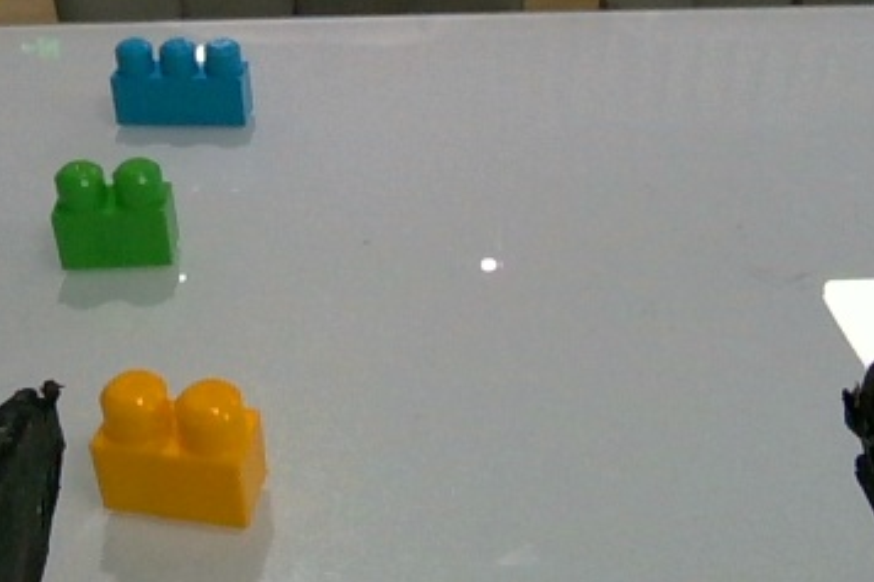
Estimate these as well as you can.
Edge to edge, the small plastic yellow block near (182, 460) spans 6.7 centimetres.
